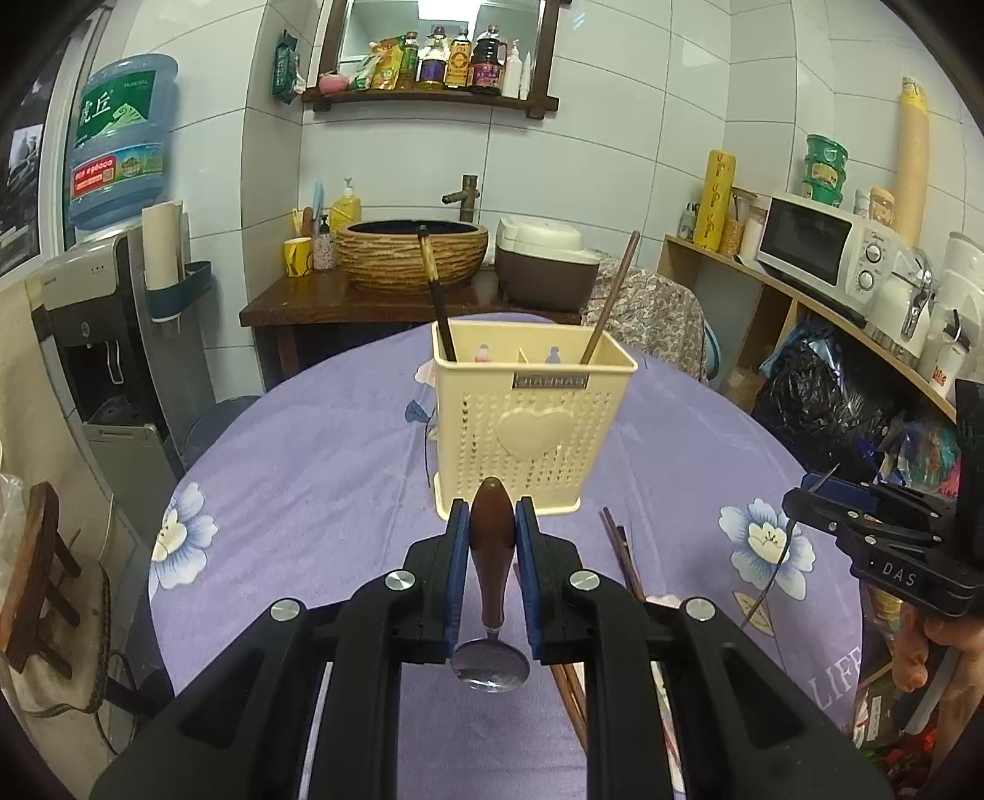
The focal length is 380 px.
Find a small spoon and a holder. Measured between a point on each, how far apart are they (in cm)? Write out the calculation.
Small spoon: at (490, 579), depth ≈ 11.8 cm
Holder: at (533, 424), depth ≈ 26.6 cm
Gap in the image plane ≈ 5.6 cm
Depth gap = 26.6 - 11.8 = 14.8 cm
Total distance = √(gap in the image plane² + depth gap²) = √(5.6² + 14.8²) = 15.8 cm
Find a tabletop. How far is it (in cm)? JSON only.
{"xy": [320, 467], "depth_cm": 34.4}
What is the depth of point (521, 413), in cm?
25.8
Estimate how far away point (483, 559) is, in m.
0.116
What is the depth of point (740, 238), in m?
0.941
